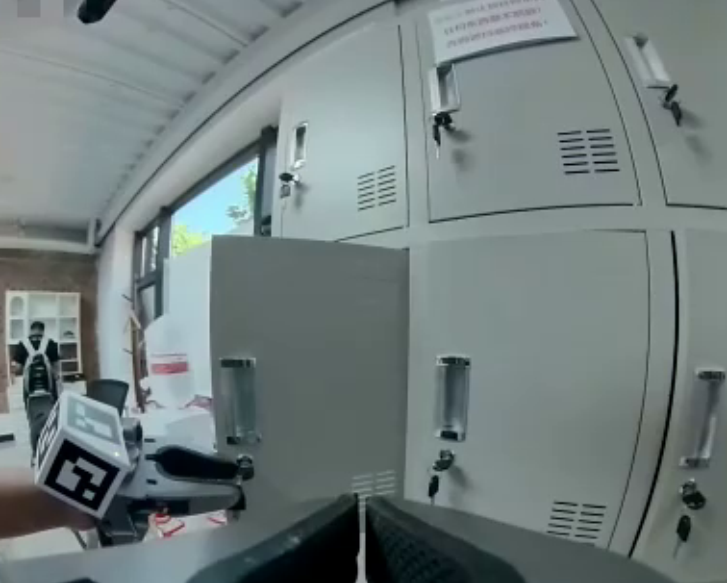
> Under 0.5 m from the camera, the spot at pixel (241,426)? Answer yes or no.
Yes.
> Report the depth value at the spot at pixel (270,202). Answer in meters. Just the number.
1.79
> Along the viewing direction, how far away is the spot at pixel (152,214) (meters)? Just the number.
2.98
